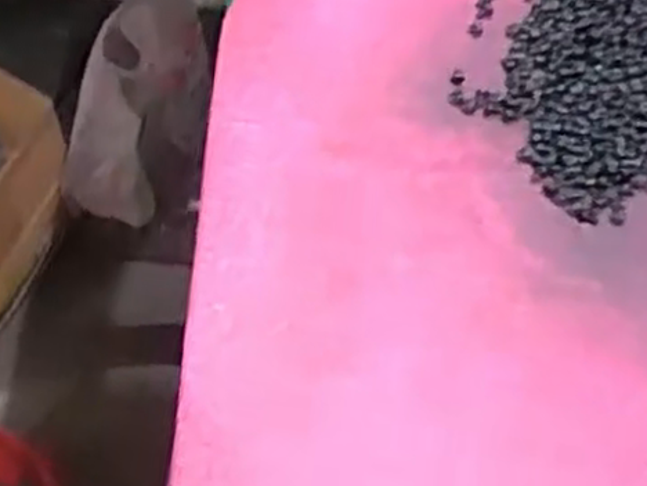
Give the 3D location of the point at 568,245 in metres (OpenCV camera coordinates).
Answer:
(0.085, 0.001, 0.362)

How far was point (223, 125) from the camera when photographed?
0.360 m

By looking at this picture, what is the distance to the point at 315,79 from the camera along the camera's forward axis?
37.2cm

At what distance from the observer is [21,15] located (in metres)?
1.145

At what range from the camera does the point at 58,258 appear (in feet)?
3.887

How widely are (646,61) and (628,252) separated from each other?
0.076 m

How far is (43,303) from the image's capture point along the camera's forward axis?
3.863ft

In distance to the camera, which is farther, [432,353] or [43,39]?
[43,39]

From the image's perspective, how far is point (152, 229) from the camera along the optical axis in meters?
1.176

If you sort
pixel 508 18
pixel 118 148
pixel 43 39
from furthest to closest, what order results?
pixel 43 39 > pixel 118 148 > pixel 508 18

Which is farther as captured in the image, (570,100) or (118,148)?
(118,148)

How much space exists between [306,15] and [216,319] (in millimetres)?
129

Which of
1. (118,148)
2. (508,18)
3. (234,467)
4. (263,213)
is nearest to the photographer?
(234,467)

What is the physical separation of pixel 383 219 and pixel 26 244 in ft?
2.469

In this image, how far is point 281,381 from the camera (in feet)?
1.050

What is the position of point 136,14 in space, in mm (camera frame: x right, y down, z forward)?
(-175, -212, 910)

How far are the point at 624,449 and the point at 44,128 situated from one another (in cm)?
75.8

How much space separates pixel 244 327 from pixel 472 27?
0.152m

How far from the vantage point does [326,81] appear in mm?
372

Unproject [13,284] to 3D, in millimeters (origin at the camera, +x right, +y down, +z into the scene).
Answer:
(-331, 44, 1033)

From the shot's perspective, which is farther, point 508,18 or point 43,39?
point 43,39

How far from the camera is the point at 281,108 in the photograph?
0.365 meters

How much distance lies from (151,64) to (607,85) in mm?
631
